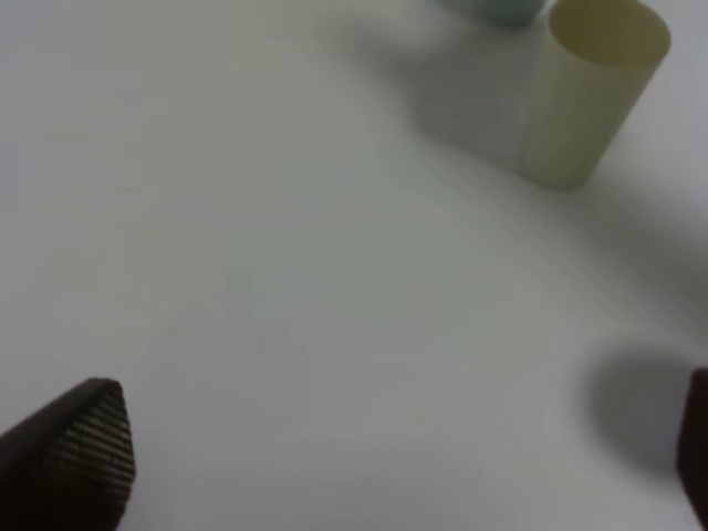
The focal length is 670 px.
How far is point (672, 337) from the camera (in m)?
0.337
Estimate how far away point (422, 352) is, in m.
0.326
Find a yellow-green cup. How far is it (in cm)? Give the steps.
Location: (592, 93)
Opposite edges: (536, 81), (635, 103)
Apparent size = √((635 - 536)² + (103 - 81)²) = 101 px
Real size ≈ 5.1 cm
Distance from the camera = focal length · real size / apparent size = 670 · 5.1 / 101 = 33.8 cm
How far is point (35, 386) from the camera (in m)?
0.307
